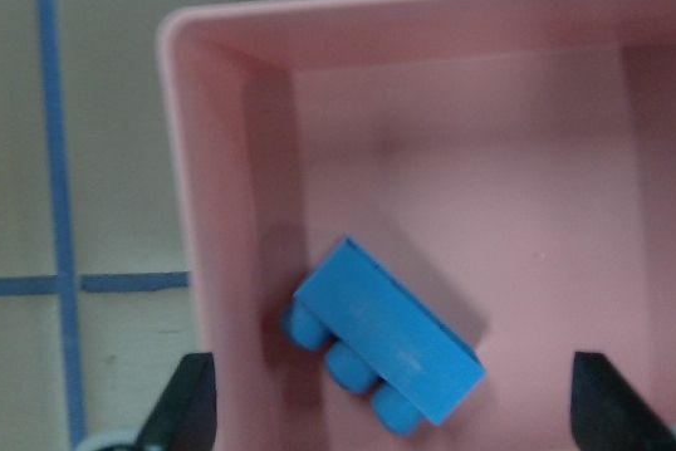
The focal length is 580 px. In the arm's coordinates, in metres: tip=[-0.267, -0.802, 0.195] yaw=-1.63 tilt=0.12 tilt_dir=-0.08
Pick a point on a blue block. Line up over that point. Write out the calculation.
Blue block: at (395, 342)
Going straight down, the gripper lands at: (375, 262)
Error right in the picture ≈ 0.009 m
Error up in the picture ≈ -0.042 m
Picture right, in the arm's axes = (cos(yaw), sin(yaw)) = (cos(-1.63), sin(-1.63)) = (-0.059, -0.998)
Picture up, in the arm's axes = (-sin(yaw), cos(yaw)) = (0.998, -0.059)
Move = error right × picture right + error up × picture up = 0.009 × (-0.059, -0.998) + (-0.042) × (0.998, -0.059) = (-0.042, -0.007) m
New position = tip + move = (-0.267, -0.802) + (-0.042, -0.007) = (-0.309, -0.809) m
Length of the move = √((-0.042)² + (-0.007)²) = 0.043 m
Already lined up (within 0.02 m)? 0.043 ≥ 0.02, so no
